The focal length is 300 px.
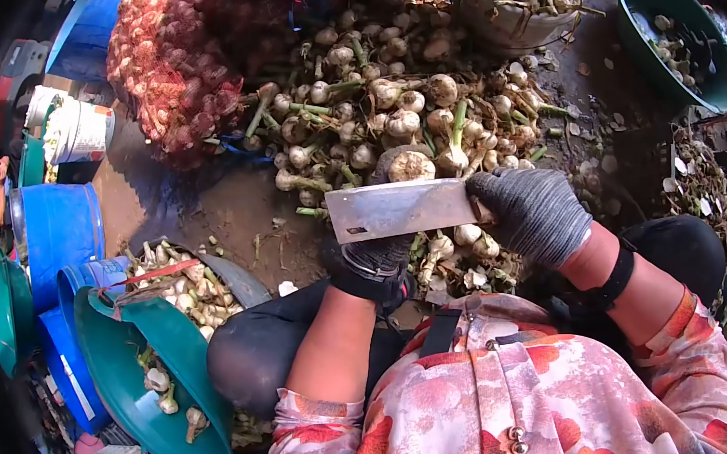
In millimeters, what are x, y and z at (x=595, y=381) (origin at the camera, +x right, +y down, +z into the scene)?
(173, 115, 150)

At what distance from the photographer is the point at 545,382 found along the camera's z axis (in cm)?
16.8

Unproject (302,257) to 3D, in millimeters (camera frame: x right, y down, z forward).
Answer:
(-157, 76, 742)

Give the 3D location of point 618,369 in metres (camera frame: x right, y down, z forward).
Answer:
(0.213, 0.117, 0.158)

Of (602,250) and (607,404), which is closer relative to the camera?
(607,404)

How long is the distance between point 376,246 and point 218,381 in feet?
0.91

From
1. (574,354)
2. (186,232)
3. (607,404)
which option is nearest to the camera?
(607,404)

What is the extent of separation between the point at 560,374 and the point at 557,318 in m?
0.17

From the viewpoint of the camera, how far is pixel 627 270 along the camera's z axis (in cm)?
19.6

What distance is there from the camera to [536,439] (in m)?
0.13

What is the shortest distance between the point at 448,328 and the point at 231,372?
0.895 feet

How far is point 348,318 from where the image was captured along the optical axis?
0.29 meters

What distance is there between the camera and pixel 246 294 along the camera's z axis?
0.63 metres

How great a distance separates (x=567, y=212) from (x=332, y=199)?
0.707 ft

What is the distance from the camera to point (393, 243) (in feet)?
0.91

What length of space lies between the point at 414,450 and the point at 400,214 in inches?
7.43

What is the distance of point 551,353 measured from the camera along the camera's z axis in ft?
0.63

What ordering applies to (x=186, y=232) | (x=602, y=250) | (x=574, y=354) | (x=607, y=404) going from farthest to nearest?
(x=186, y=232) → (x=602, y=250) → (x=574, y=354) → (x=607, y=404)

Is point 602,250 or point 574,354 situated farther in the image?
point 602,250

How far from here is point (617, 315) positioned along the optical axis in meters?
0.20

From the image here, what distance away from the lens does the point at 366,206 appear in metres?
0.25

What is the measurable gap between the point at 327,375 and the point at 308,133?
52.5 cm
